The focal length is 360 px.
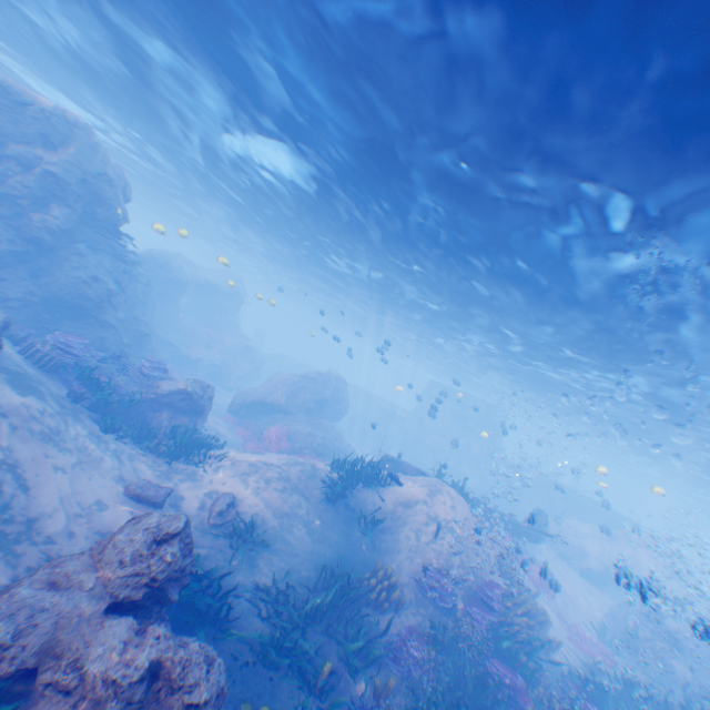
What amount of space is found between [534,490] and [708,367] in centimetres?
2397

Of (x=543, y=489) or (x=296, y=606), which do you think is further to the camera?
(x=543, y=489)

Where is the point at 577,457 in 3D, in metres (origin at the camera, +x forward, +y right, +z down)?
(62.69, 39.28, 18.12)

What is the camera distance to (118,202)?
53.2 ft

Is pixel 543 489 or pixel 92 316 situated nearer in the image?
pixel 92 316

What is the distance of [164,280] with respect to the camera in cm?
2664

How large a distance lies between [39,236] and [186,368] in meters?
16.0

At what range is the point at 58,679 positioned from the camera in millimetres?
4445

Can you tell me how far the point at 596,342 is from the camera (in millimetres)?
16688

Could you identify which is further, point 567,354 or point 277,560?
point 567,354

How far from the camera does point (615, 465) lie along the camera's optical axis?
4962 centimetres

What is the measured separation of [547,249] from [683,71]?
629cm

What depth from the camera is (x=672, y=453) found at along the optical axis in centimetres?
2856

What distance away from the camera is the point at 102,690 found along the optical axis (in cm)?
445

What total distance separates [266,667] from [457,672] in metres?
5.09

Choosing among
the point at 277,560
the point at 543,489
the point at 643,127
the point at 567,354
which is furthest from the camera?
the point at 543,489

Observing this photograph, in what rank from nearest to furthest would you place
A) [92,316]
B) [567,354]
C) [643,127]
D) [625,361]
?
[643,127] → [92,316] → [625,361] → [567,354]

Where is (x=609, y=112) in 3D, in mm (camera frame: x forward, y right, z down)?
(6992, 5015, -4774)

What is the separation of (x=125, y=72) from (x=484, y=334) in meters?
22.7

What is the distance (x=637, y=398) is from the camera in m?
21.0

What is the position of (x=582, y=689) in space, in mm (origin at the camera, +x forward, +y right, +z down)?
(11234, 7215, 10585)

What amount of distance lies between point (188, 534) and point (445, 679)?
25.5ft

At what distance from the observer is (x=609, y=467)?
179 feet
